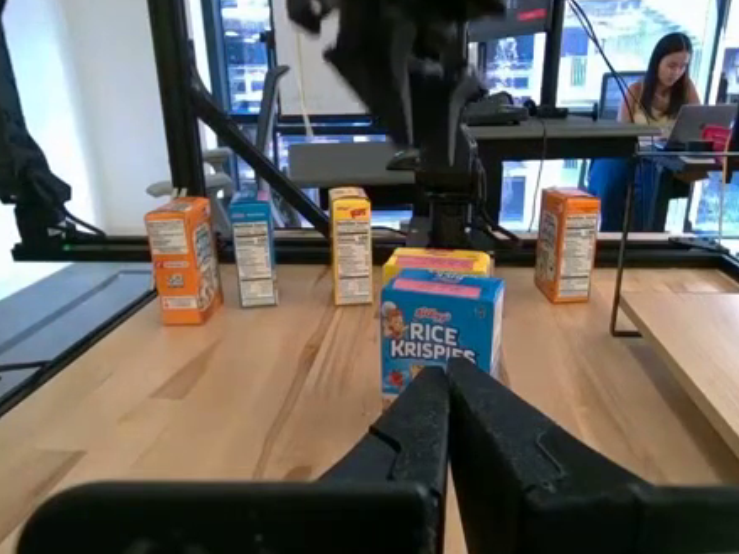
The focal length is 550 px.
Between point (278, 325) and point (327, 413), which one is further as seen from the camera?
point (278, 325)

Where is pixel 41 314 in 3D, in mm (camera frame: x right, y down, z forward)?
(-1764, 200, 3001)

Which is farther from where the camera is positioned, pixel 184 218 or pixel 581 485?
pixel 184 218

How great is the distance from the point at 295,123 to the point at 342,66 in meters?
3.234

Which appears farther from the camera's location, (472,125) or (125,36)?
(125,36)

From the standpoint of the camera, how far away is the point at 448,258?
1.300ft

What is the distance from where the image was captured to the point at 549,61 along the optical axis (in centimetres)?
149.1

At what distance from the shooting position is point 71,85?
143.78 inches

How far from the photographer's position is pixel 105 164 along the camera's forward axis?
3768 millimetres

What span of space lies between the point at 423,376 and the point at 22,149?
0.880m

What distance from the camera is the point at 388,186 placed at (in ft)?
3.519

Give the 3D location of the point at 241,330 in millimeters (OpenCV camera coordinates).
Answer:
(-135, 57, 584)

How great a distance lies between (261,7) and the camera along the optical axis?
11.568 ft

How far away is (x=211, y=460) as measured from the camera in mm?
384

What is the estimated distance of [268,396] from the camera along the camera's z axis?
460mm

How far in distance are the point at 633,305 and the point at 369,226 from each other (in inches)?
11.06

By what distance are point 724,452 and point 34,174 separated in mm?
893

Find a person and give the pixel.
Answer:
(670, 74)
